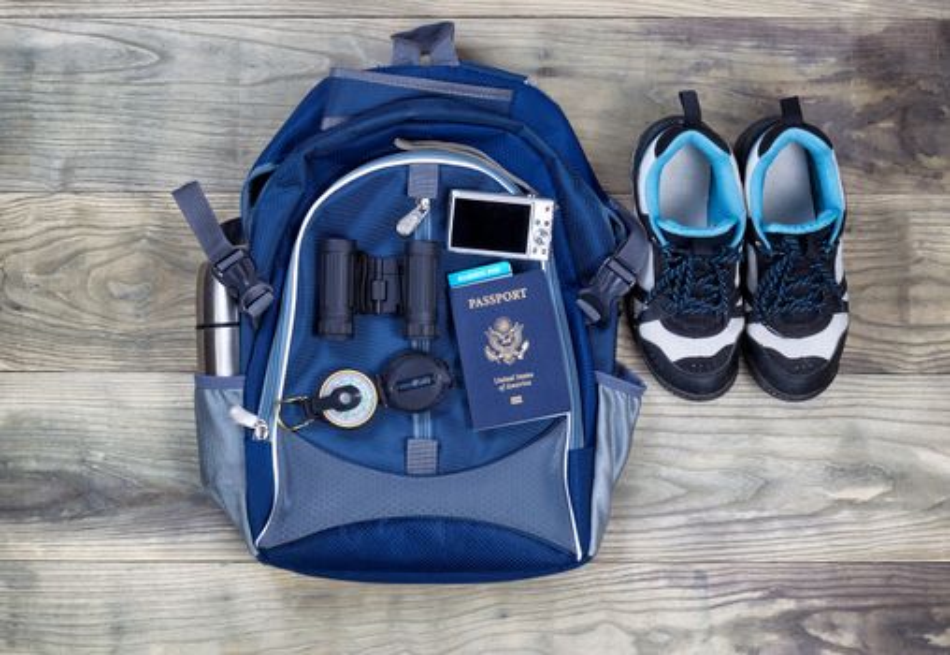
the blue passport cover at (509,350) depth (from camera) (metres) = 1.19
the compact digital camera at (500,225) camera distance (metres) = 1.19
sensor-to-black sneaker at (687,253) distance (metres) = 1.27
camera depth of the black binoculars at (376,287) (metres) = 1.18
range the stainless steel water bottle at (215,326) to the compact digital camera at (500,225) (metres) = 0.26
dist the black sneaker at (687,253) to the blue backpack at (438,450) (metres) = 0.29
